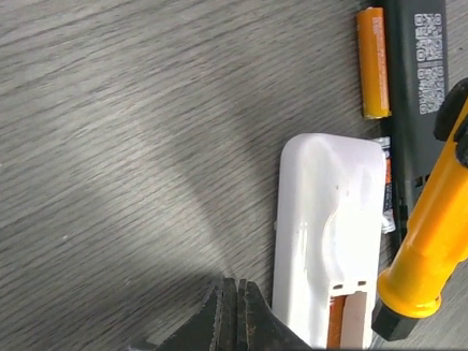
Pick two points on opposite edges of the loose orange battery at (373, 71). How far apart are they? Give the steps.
Actual size: about 4.3 cm
Endpoints: (369, 7), (377, 118)
Apparent size = sqrt((377 - 369)^2 + (118 - 7)^2) = 111 px
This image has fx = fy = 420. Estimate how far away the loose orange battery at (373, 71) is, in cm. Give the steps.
Distance = focal length * actual size / apparent size = 420 * 4.3 / 111 = 16.3 cm
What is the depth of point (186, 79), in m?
0.135
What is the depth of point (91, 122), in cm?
12.1
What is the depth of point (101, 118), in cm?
12.2
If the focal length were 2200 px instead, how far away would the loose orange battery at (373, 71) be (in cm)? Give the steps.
Distance = focal length * actual size / apparent size = 2200 * 4.3 / 111 = 85.2 cm
